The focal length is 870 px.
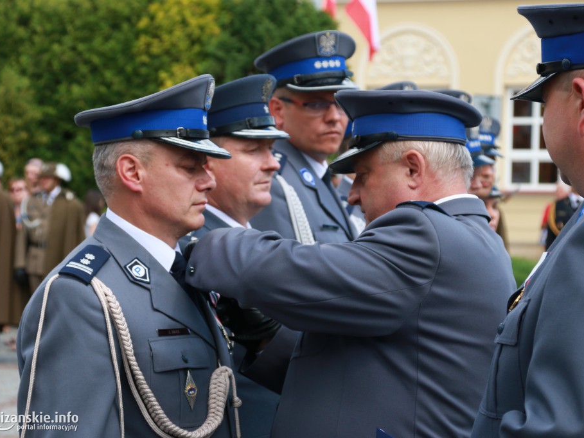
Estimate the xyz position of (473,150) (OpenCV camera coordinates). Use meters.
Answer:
(1.12, -0.42, 5.36)

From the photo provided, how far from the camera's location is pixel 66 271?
2283mm

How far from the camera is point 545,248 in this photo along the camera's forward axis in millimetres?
13302

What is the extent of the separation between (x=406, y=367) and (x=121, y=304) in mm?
791

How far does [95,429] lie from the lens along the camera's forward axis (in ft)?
7.00

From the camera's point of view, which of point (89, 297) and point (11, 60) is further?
point (11, 60)

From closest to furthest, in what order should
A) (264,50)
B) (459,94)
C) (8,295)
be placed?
1. (459,94)
2. (8,295)
3. (264,50)

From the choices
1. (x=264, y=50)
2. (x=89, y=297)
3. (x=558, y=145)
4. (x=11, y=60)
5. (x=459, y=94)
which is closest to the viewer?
(x=558, y=145)

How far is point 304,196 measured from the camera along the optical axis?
13.0ft

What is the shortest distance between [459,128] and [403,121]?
194mm

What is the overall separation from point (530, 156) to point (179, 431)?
56.4 feet

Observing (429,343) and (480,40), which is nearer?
(429,343)

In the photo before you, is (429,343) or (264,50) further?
(264,50)

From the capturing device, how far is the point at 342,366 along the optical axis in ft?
7.99

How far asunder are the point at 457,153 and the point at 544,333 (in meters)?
1.05

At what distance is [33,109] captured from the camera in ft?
53.4

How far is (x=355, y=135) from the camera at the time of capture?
2706mm

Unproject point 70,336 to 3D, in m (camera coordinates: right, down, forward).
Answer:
(-0.56, 0.30, 2.19)

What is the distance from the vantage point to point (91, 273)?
91.2 inches

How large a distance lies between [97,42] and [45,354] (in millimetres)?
15100

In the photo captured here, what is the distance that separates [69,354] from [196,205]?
2.08 ft

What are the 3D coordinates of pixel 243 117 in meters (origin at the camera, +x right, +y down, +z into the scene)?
(-0.19, -0.40, 3.38)

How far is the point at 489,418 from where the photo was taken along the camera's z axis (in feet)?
6.06
